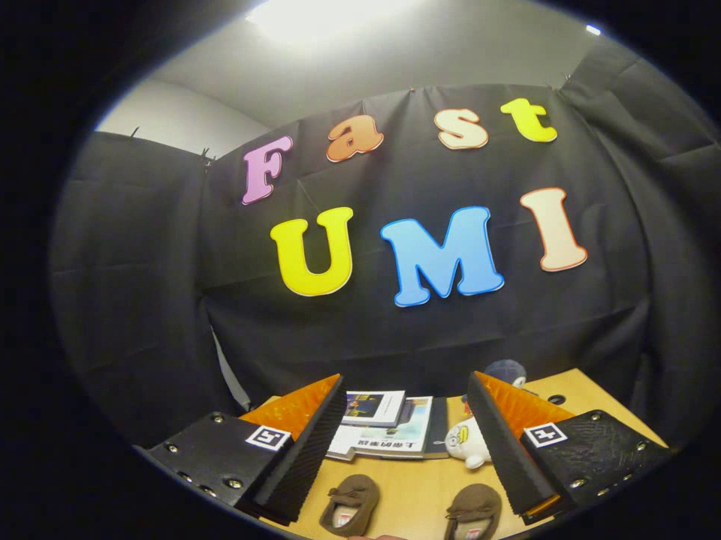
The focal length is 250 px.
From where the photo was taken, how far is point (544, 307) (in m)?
0.590

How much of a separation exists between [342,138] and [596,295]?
3.840 ft

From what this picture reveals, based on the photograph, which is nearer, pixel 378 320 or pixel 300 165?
pixel 378 320

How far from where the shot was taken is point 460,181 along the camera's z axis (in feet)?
2.344

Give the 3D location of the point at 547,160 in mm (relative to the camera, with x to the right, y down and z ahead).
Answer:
(618, -459, 594)

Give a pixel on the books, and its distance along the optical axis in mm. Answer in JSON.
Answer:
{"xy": [390, 435], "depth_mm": 435}

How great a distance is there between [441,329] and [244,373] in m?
0.933

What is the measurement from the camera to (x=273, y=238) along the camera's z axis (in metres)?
0.950

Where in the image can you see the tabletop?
(401,487)

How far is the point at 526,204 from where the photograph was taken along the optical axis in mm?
625

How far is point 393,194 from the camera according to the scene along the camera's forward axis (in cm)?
79.3

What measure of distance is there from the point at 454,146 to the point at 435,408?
0.968m

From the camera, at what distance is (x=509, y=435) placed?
59mm

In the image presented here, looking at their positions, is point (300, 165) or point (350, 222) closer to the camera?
point (350, 222)

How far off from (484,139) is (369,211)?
52.6cm

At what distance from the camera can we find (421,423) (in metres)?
0.455

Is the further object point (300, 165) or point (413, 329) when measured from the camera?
point (300, 165)

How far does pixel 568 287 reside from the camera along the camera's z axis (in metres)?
0.559

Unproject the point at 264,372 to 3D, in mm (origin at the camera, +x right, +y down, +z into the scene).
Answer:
(-441, 496, 938)
